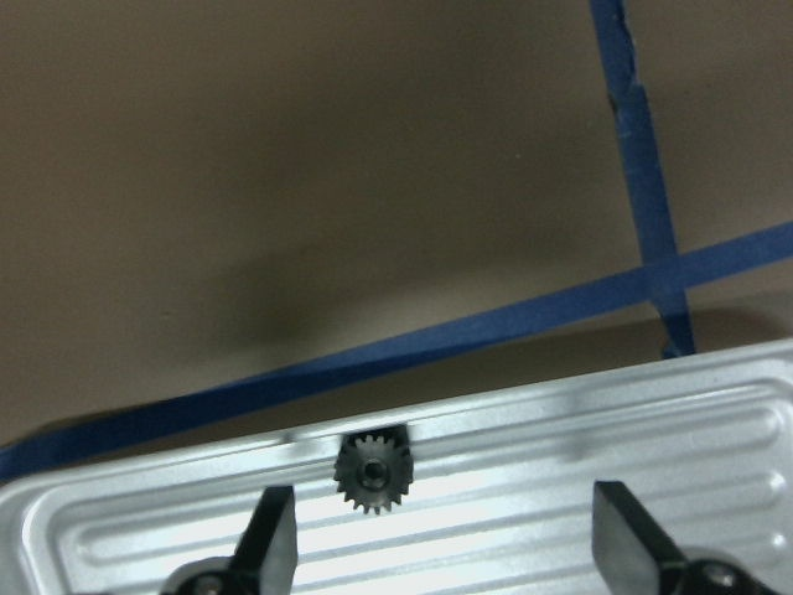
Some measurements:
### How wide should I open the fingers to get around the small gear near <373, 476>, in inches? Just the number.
0.8

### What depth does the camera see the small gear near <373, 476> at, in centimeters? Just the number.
15.5

